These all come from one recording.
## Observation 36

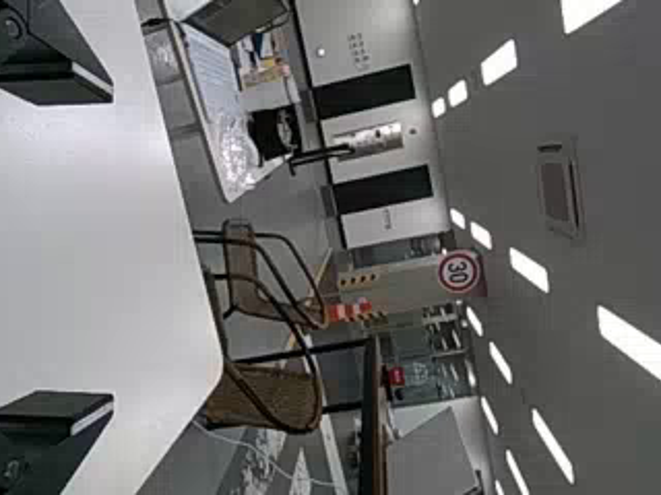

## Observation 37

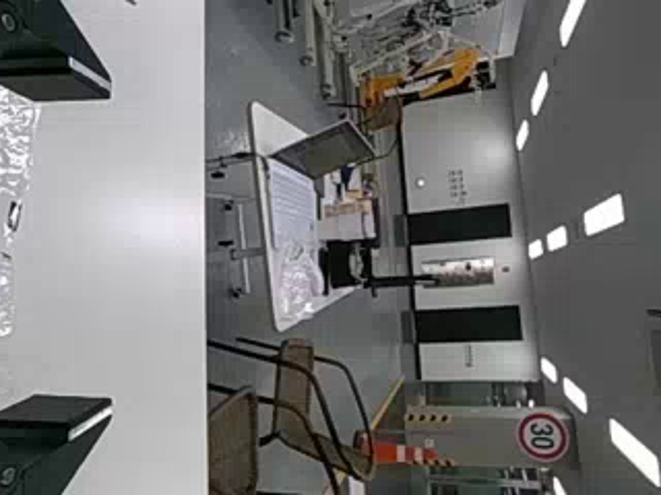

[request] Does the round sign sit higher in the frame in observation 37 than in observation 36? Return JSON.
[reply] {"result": "no"}
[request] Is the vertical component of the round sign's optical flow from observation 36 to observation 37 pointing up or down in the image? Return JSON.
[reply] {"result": "down"}
